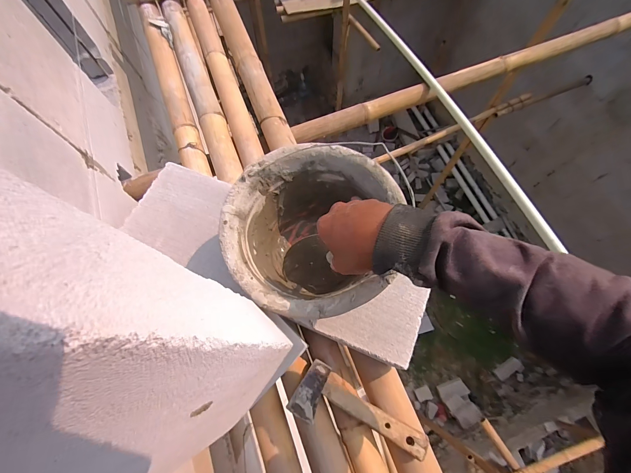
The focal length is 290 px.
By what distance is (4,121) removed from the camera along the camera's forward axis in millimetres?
429

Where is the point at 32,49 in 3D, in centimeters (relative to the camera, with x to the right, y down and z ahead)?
(-53.8, -35.7, 55.5)

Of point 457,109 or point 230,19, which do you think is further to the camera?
point 230,19

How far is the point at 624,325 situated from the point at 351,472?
483 millimetres

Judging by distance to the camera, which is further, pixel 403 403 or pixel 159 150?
pixel 159 150

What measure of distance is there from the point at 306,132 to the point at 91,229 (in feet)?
2.62

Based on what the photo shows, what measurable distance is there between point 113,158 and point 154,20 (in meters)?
0.49

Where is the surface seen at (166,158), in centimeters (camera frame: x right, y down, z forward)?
(-58.0, -30.3, 113.4)

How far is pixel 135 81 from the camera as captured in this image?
1114 mm

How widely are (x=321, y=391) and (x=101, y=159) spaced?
0.69 m

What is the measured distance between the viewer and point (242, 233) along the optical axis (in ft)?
1.40

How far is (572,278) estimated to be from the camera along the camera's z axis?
0.22 m

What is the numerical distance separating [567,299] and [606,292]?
25 millimetres

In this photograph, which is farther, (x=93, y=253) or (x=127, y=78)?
(x=127, y=78)

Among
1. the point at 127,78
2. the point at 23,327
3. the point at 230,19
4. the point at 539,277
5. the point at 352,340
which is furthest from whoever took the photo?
the point at 127,78

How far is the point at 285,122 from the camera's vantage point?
776mm

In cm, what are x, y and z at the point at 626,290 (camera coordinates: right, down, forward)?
(22.2, 3.9, 20.8)

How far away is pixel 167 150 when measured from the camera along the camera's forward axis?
1.18m

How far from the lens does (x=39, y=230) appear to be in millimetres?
84

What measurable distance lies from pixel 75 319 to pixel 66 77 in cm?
84.1

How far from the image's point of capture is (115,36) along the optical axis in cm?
106.9

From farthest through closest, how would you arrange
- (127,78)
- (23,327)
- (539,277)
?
(127,78) → (539,277) → (23,327)

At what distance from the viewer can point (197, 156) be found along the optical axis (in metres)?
0.73
